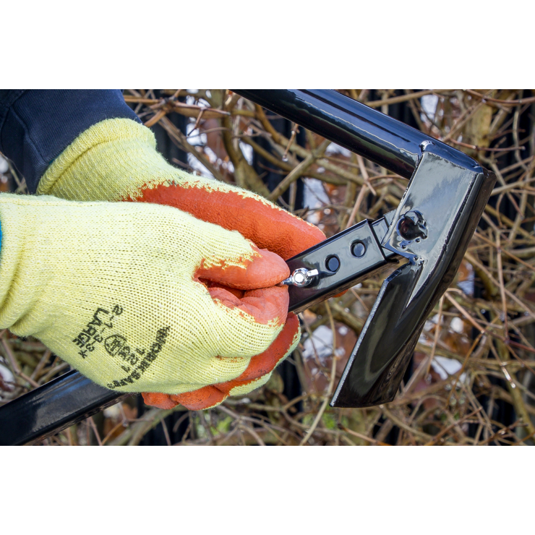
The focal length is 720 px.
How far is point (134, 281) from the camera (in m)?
0.383
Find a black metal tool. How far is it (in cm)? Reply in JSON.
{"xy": [408, 234], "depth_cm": 40.9}
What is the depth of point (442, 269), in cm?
40.3
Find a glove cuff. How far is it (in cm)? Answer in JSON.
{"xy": [108, 164], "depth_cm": 46.5}
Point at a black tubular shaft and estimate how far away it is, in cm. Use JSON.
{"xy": [350, 126], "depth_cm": 42.8}
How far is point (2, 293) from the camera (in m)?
0.366
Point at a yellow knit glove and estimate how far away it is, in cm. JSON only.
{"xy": [207, 200], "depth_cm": 46.0}
